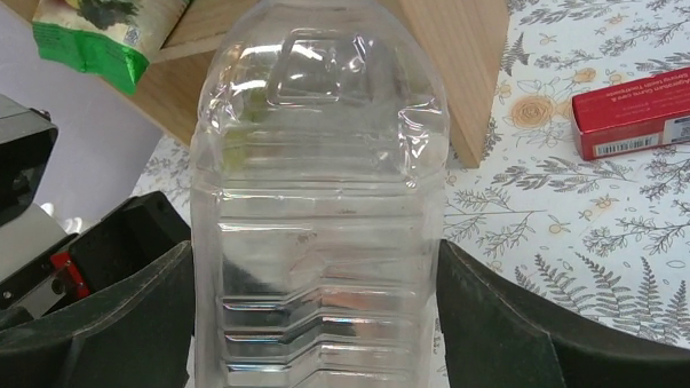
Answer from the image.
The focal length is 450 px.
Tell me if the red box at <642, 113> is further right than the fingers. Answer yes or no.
Yes.
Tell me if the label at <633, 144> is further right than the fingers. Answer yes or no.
Yes.
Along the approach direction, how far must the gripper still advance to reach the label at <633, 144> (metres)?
Approximately 0.181 m.
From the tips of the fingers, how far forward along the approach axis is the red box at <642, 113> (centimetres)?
18.1 cm.
